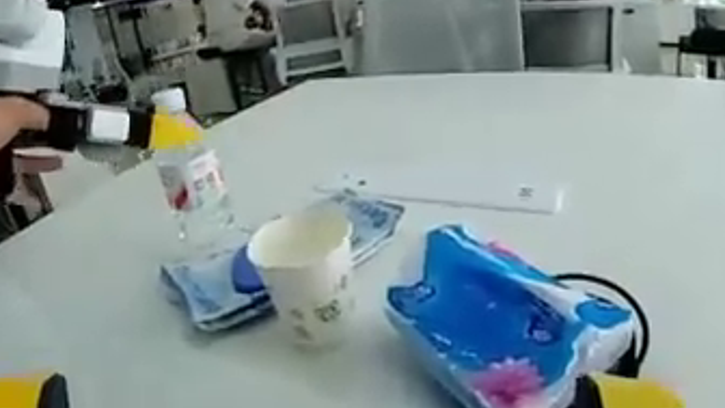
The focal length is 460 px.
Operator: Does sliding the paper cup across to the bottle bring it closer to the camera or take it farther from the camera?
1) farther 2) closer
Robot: 1
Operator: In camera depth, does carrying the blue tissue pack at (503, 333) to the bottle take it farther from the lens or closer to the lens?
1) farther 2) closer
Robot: 1
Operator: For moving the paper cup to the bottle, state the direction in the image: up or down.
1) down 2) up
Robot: 2
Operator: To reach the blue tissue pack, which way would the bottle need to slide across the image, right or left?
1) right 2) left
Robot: 1
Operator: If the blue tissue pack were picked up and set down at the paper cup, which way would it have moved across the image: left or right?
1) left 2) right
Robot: 1
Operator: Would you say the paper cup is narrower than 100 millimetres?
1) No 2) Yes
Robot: 2
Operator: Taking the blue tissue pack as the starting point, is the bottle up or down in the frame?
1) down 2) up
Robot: 2
